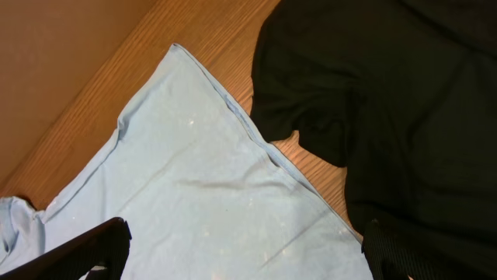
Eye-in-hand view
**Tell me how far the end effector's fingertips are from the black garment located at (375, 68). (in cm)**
34.3 centimeters

